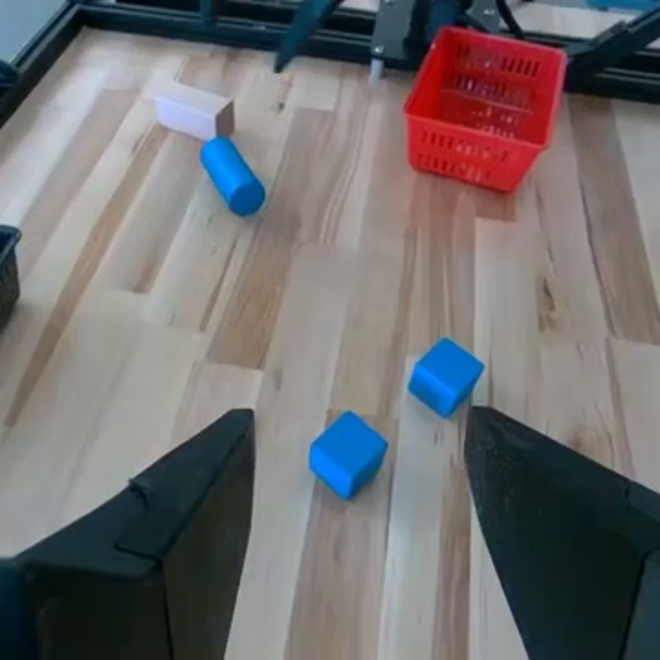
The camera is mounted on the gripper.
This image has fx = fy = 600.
Q1. the blue cube at column 349, row 450 broader than 9.7cm
A1. Nope

Q2. Find the distance between the blue cube at column 349, row 450 and the camera. Roughly is fine.
A2. Approximately 31cm

